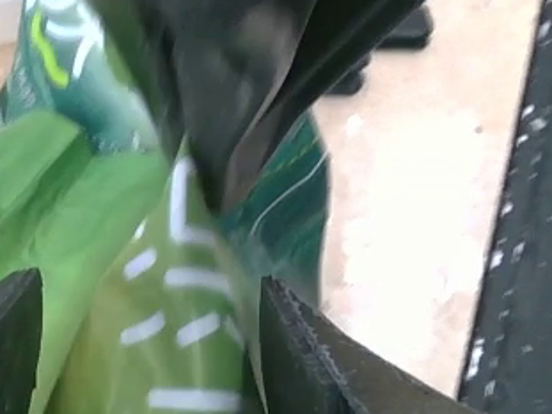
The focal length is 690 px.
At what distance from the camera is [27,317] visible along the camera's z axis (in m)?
0.127

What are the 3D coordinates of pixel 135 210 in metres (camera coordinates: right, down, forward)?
(-0.036, 0.001, 0.175)

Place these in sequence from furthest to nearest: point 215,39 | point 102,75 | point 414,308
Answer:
point 414,308 → point 102,75 → point 215,39

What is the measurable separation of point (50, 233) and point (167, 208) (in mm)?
62

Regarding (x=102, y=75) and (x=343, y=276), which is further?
(x=343, y=276)

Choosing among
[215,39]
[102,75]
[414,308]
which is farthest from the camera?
[414,308]

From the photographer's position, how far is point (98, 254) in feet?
0.548

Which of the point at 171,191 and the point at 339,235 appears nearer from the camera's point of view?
the point at 171,191

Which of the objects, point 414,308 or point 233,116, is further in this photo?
point 414,308

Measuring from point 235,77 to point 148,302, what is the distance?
0.048m

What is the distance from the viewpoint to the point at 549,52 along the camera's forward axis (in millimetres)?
340

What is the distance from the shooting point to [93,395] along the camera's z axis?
123 mm

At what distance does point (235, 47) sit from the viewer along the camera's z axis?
9.2 centimetres

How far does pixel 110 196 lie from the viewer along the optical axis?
7.14 inches

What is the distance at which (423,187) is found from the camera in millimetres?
325

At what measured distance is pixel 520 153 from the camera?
329mm

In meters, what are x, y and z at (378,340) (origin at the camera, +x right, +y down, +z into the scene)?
(0.043, 0.057, 0.310)

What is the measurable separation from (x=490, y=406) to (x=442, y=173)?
10.2cm

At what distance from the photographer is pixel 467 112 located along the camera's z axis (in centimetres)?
33.4

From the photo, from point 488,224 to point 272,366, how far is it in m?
0.217

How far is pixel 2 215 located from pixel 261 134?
0.079m

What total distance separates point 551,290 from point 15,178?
0.770ft

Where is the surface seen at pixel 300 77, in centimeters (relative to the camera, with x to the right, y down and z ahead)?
(0.4, -2.3, 12.4)
